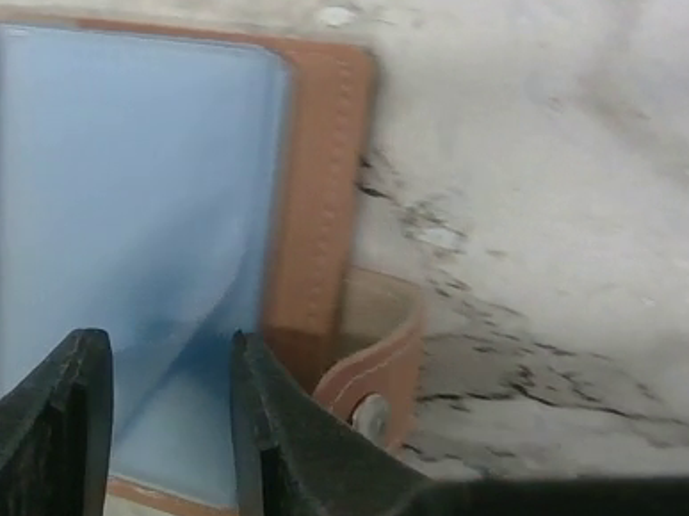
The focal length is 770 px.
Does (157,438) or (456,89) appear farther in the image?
(157,438)

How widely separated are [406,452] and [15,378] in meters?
0.088

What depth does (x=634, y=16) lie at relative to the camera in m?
0.134

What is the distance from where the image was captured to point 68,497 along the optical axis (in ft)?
0.332

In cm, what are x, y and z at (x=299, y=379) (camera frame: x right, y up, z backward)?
(-0.9, -2.4, -15.6)

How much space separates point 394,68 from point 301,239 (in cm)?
3.6

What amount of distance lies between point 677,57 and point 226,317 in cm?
9.0

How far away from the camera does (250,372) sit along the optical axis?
11.8 centimetres

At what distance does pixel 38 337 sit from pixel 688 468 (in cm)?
13.0

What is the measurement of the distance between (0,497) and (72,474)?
0.035 meters

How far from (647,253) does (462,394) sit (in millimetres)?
41

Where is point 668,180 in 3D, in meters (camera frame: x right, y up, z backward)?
(0.052, 0.013, -0.139)

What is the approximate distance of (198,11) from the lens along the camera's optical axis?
0.481 feet

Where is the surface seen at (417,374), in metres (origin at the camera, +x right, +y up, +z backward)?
(0.013, -0.023, -0.155)

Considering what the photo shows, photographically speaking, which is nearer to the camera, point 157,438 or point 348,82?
point 348,82

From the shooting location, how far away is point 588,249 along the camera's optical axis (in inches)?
5.68

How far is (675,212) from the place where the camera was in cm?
14.0

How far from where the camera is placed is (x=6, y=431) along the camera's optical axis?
8.8 cm

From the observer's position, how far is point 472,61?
14.0 cm

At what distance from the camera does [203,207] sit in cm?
15.0
